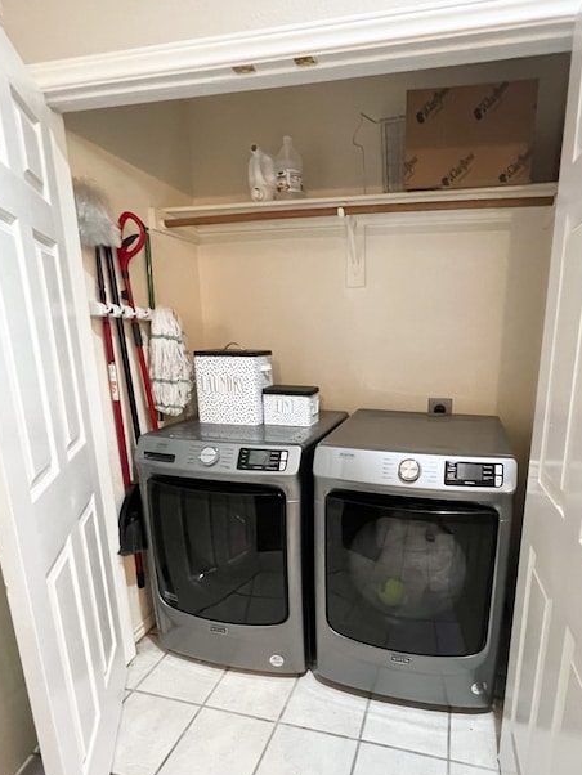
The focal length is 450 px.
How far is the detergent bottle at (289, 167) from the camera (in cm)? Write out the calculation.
Opposite edges: (287, 136), (290, 198)
Real size ≈ 25.8 cm
Size in the image = √((290 - 287)² + (198 - 136)²) = 62 px
Depth = focal length × real size / size in the image = 450 × 25.8 / 62 = 187.3 cm
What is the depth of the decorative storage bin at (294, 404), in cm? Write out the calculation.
Opposite edges: (262, 407), (320, 407)
Real size ≈ 23.3 cm
Size in the image = 320 - 262 = 58 px
Depth = focal length × real size / size in the image = 450 × 23.3 / 58 = 180.8 cm
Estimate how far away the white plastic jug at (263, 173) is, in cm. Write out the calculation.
Opposite edges: (255, 144), (257, 201)
Real size ≈ 24.0 cm
Size in the image = √((257 - 255)² + (201 - 144)²) = 57 px
Depth = focal length × real size / size in the image = 450 × 24.0 / 57 = 189.5 cm
